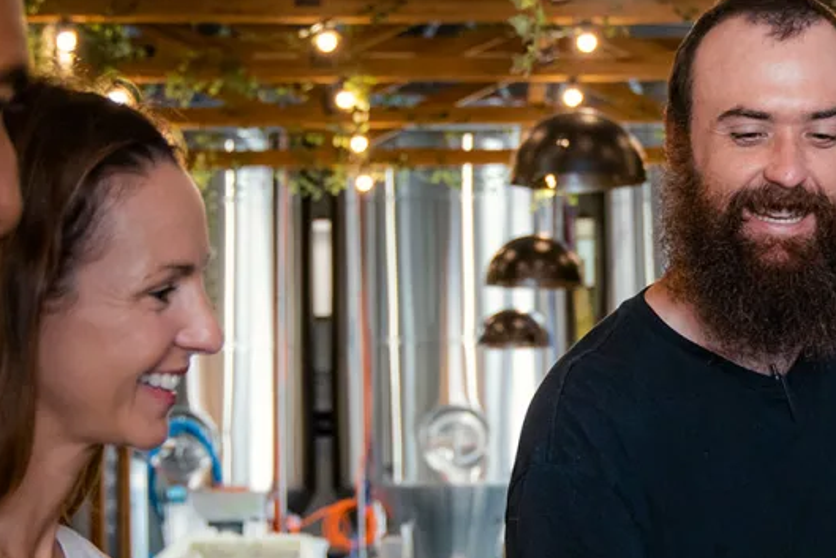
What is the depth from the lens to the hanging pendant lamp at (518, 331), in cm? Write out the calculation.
Opposite edges: (478, 337), (549, 336)
Physical size across the line of sight ~ 38.9 cm
Apparent size = sqrt((549 - 478)**2 + (337 - 336)**2) = 71 px
Focal length ~ 1910 px
Depth = focal length * physical size / apparent size = 1910 * 38.9 / 71 = 1046.5 cm
